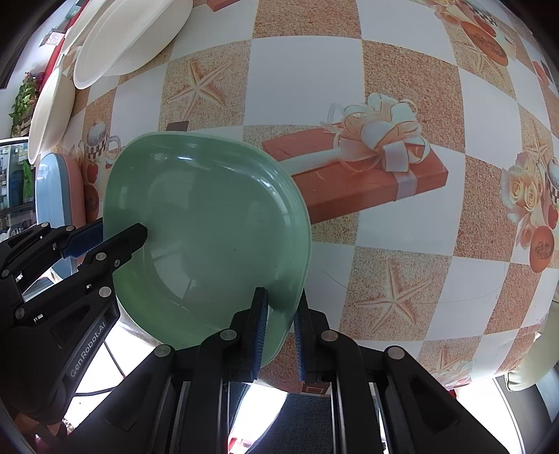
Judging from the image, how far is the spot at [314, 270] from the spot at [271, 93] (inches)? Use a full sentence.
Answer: Measured in 3D, the distance from the spot at [314, 270] to the spot at [271, 93] is 5.5 inches.
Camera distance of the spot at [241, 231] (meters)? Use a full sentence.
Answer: From where the picture was taken, the spot at [241, 231] is about 0.138 meters away.
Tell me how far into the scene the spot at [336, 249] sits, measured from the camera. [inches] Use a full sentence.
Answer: The depth of the spot at [336, 249] is 6.1 inches.
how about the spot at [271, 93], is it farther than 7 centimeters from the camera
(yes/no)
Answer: yes
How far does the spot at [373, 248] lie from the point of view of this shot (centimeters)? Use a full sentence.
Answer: Along the camera's viewing axis, the spot at [373, 248] is 15.1 centimeters out.
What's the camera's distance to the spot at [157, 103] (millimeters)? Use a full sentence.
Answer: The camera is separated from the spot at [157, 103] by 150 millimeters.
